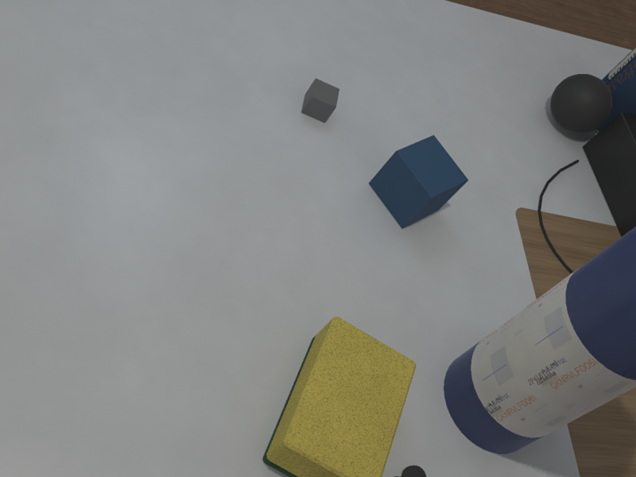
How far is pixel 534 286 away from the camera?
2.674 feet

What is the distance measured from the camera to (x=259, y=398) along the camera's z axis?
2.079ft

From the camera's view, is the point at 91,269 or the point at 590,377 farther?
the point at 91,269

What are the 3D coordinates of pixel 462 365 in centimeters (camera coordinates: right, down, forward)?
(11.4, 10.0, 69.6)

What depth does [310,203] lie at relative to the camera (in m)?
0.750

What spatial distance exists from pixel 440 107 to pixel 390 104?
0.201 ft

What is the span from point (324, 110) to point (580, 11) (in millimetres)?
2445

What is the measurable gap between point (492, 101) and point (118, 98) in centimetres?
41.0

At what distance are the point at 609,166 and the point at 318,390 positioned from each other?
47.3 centimetres

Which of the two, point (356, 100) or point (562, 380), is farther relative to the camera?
point (356, 100)

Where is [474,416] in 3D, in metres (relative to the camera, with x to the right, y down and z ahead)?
(0.120, 0.137, 0.678)

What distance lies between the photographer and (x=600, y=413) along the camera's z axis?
76.9 cm

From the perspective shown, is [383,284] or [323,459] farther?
[383,284]

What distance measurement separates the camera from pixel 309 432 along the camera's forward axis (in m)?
0.591

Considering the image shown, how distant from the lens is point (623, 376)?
1.901 feet

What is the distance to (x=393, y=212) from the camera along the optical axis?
78.1cm

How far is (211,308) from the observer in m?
0.655
